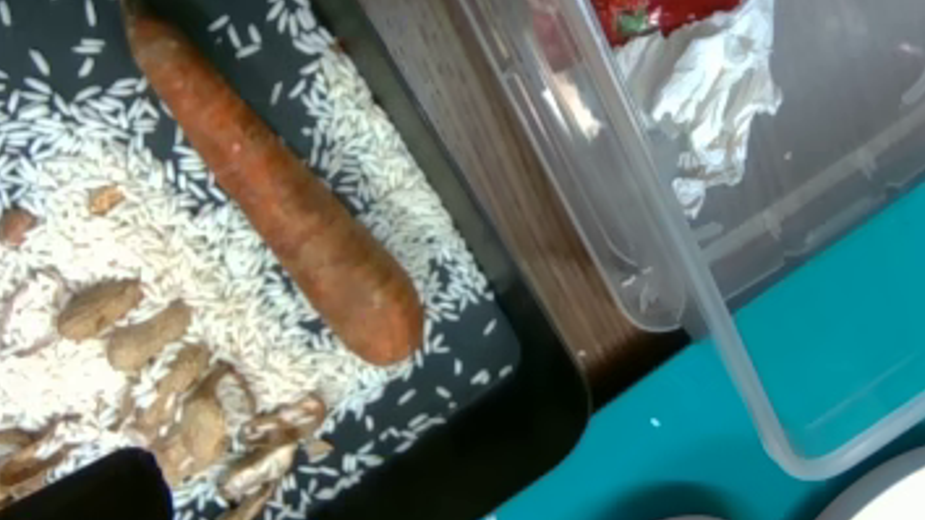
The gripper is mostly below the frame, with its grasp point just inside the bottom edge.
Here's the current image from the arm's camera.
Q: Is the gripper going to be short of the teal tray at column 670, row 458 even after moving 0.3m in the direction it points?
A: Nope.
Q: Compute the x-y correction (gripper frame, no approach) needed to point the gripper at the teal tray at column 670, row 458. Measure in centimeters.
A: Right: 3.9cm / down: 18.2cm.
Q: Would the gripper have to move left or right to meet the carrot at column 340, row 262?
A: Left.
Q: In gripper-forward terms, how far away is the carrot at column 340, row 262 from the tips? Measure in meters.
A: 0.140m.
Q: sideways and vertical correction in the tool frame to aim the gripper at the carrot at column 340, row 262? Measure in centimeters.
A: Left: 6.8cm / down: 5.2cm.
